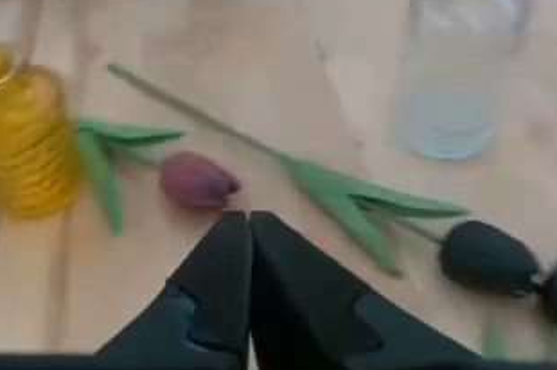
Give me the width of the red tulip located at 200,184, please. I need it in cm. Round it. The red tulip located at 200,184: about 3 centimetres.
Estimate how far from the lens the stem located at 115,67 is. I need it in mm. It's roughly 467 millimetres from the lens.
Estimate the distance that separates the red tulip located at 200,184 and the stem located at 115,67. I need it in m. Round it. approx 0.17 metres
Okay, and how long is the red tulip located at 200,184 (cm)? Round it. It measures roughly 4 centimetres.
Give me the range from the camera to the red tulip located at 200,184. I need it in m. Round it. It's roughly 0.33 metres from the lens.
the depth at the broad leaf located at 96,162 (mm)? The camera is 375 millimetres from the broad leaf located at 96,162.
